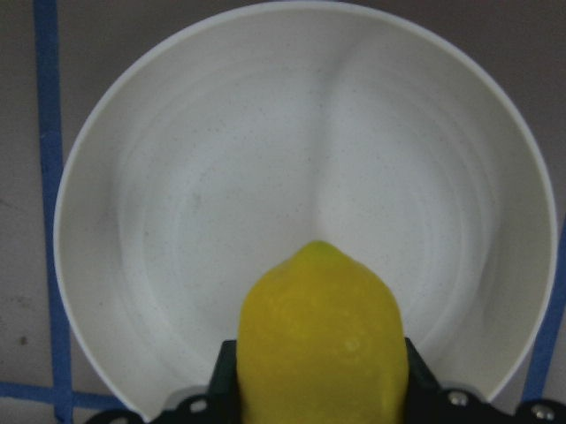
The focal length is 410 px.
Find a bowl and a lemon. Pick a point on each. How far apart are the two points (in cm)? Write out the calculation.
Bowl: pixel (278, 127), depth: about 17.2 cm
Lemon: pixel (321, 351), depth: about 12.9 cm
Difference in the image plane: about 8.0 cm
Depth difference = 17.2 - 12.9 = 4.3 cm
Distance = sqrt(difference in the image plane^2 + depth difference^2) = sqrt(8.0^2 + 4.3^2) = 9.1 cm
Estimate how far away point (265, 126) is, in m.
0.172
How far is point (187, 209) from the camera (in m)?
0.182
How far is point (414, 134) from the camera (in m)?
0.169
